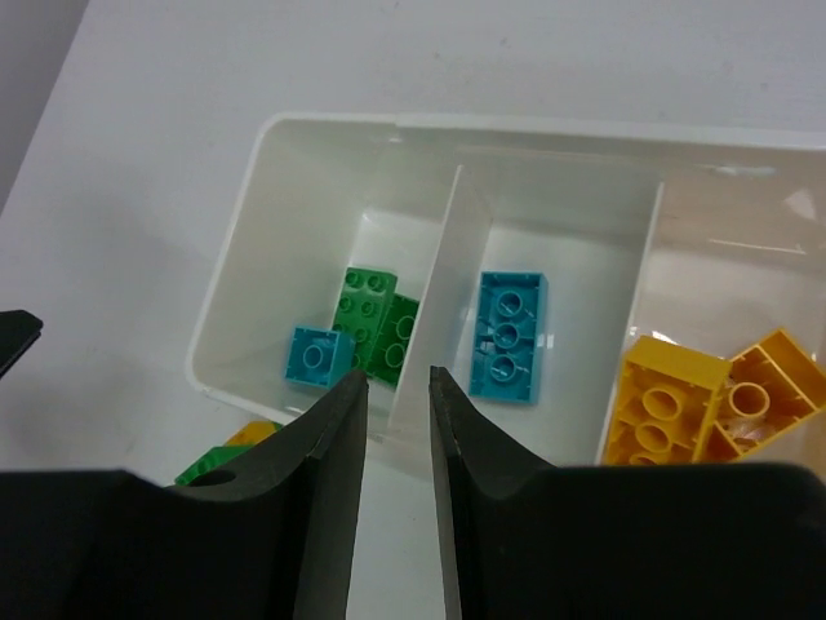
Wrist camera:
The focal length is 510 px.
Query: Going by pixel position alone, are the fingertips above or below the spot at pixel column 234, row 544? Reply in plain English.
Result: The fingertips appear above the spot at pixel column 234, row 544 in the image.
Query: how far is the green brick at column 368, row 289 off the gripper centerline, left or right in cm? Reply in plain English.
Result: It's 2.2 centimeters left.
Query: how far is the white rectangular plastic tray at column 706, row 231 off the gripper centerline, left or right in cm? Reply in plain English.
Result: It's 13.7 centimeters right.
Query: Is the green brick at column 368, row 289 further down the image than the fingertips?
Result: No.
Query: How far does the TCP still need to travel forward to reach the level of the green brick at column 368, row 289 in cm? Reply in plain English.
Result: Roughly 12.6 centimeters.
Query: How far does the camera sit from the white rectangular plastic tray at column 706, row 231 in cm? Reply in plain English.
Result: It's 22.8 centimeters away.
